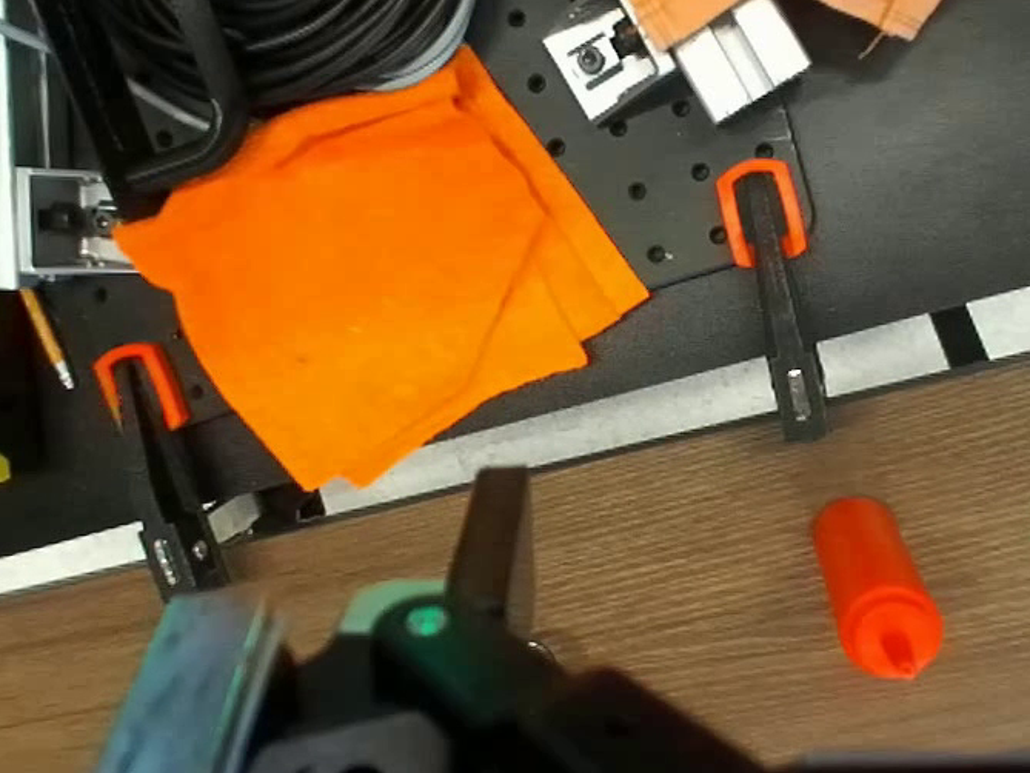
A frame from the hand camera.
distance camera the upright red squeeze bottle
[millimeters] Number only.
Answer:
389
Would you mind estimating how wide the upright red squeeze bottle is, in millimeters? Number only.
Answer:
34
